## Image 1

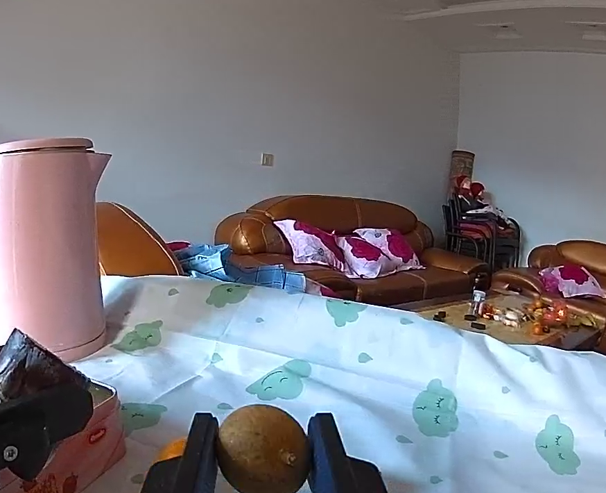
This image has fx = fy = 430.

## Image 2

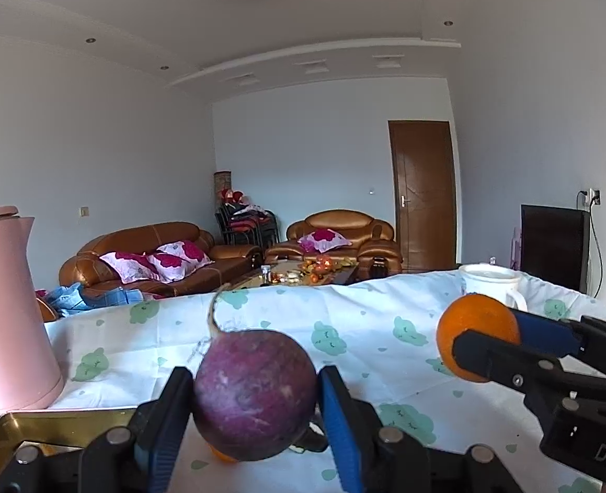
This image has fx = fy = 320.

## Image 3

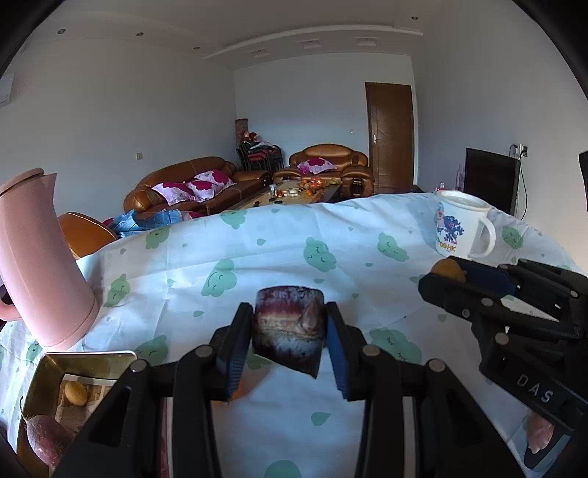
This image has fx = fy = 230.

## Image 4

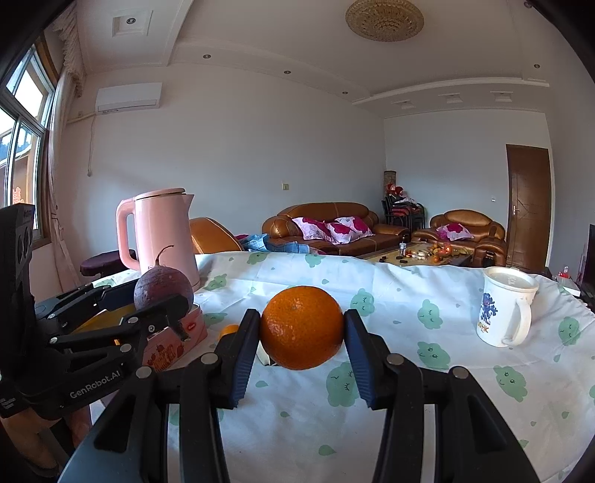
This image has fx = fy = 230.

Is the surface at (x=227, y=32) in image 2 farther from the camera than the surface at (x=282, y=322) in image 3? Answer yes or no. Yes
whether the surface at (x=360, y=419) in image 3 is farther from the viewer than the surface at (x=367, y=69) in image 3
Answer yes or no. No
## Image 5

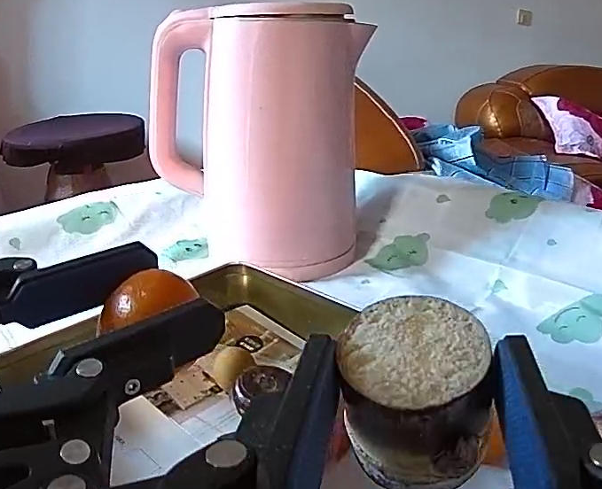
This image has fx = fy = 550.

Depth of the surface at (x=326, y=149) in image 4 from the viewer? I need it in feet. Approximately 11.1 ft
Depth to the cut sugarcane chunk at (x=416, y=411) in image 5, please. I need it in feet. Approximately 0.3 ft
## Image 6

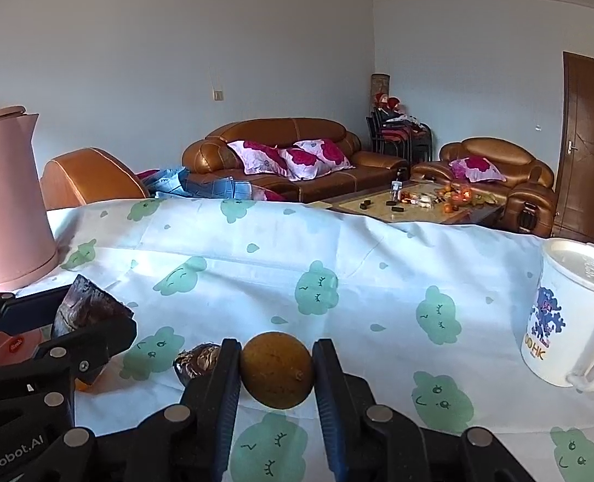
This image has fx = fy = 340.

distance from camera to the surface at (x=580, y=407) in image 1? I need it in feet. Approximately 1.0 ft
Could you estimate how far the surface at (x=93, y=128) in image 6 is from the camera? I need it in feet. Approximately 6.8 ft
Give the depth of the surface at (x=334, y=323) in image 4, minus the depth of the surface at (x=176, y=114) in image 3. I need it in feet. -8.1 ft
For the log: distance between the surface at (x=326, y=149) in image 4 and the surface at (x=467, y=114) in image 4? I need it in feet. Approximately 9.3 ft
